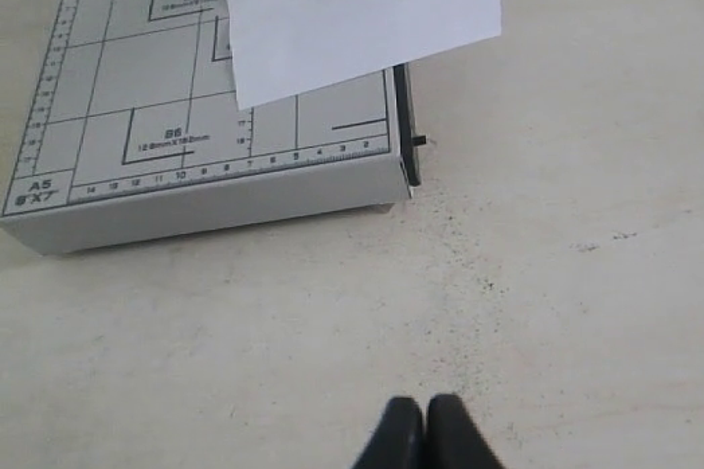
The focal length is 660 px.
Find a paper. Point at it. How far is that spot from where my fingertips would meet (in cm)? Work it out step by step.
Where the fingertips would meet: at (424, 442), depth ≈ 12.0 cm
Paper: at (297, 39), depth ≈ 31.4 cm
Ahead = object depth - fingertip depth = 31.4 - 12.0 = 19.4 cm
Right of the fingertips ≈ -6.1 cm
Down from the fingertips ≈ -13.9 cm
Total distance = √(ahead² + right² + down²) = √(19.4² + (-6.1)² + (-13.9)²) = 24.6 cm
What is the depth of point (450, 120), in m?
0.325
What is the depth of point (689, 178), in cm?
28.6
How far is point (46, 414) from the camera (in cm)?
28.3
